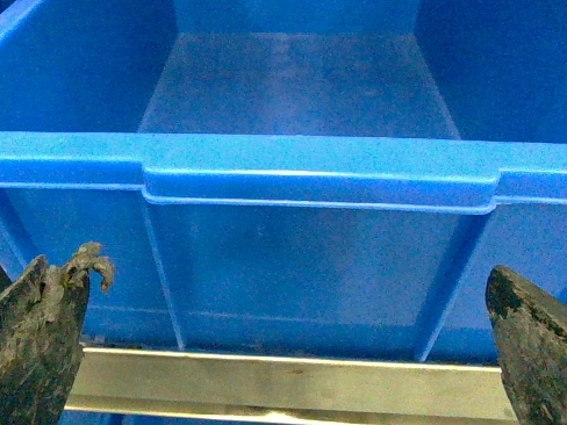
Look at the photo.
**Question:** fingers to the empty blue box at (320, 178) how far
Give it in centimeters. Say it as you would aloud.
**Answer:** Five centimetres.

